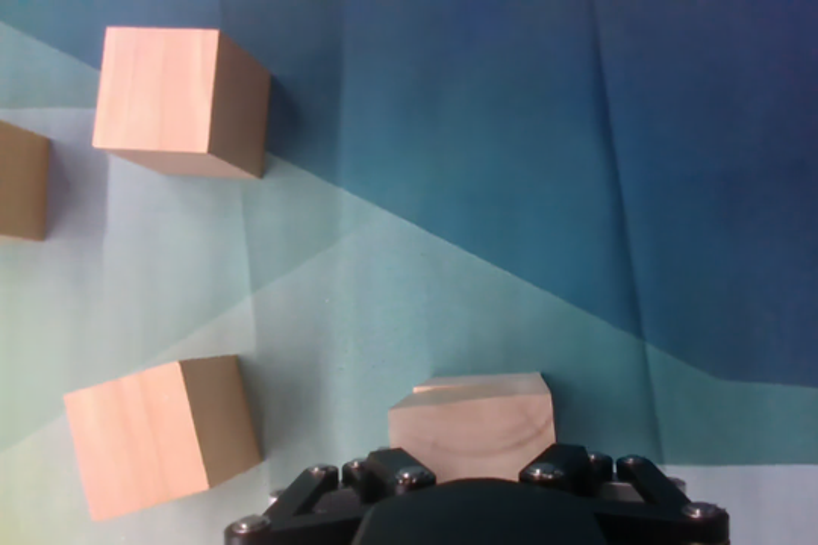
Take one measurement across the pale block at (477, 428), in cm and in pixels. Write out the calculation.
Real size ≈ 5.0 cm
Opposite edges: (390, 432), (554, 426)
Size in the image = √((554 − 390)² + (432 − 426)²) = 164 px
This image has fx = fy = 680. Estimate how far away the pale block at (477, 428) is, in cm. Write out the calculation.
Depth = focal length × real size ÷ size in the image = 680 × 5.0 ÷ 164 = 20.7 cm
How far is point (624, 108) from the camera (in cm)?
36.9
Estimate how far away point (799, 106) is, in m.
0.363
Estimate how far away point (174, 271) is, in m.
0.378
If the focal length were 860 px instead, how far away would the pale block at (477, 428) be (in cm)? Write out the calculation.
Depth = focal length × real size ÷ size in the image = 860 × 5.0 ÷ 164 = 26.2 cm
